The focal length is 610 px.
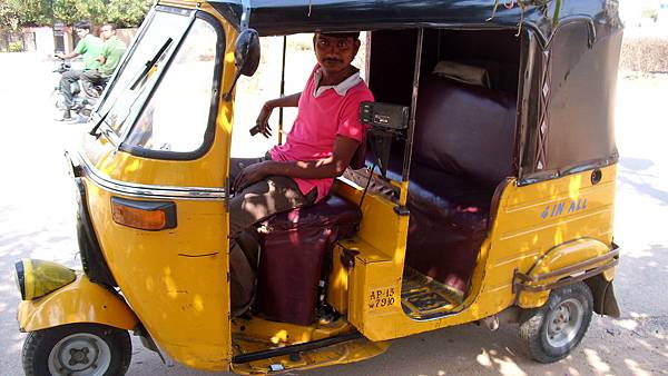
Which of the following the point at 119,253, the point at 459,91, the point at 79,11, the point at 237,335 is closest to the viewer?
the point at 119,253

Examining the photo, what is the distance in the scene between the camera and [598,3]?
11.3 feet

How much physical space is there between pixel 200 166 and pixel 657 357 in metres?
3.31

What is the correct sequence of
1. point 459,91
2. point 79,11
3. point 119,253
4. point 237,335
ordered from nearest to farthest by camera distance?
point 119,253 → point 237,335 → point 459,91 → point 79,11

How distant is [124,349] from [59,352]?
0.30 metres

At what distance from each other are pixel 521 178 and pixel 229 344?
5.89 ft

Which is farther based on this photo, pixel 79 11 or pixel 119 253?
pixel 79 11

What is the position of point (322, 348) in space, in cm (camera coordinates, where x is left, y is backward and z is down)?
(6, -340, 89)

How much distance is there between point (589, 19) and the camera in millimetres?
3416

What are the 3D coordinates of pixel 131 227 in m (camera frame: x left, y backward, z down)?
(0.90, -2.75, 0.18)

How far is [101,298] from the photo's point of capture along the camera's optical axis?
3.04m

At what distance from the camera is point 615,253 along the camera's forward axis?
3979mm

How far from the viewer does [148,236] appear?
108 inches

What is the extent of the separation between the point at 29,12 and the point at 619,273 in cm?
3806

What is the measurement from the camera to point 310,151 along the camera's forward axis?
3.50 meters

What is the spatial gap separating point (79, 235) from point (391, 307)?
5.44 feet

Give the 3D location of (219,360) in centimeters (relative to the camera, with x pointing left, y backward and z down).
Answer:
(56, -302, 85)

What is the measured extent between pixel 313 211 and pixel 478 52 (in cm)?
209

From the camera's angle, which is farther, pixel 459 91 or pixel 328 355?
pixel 459 91

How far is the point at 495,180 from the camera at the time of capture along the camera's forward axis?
392cm

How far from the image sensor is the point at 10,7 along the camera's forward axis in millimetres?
35312

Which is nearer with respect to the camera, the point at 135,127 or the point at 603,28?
the point at 135,127

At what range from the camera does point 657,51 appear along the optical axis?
18812 millimetres
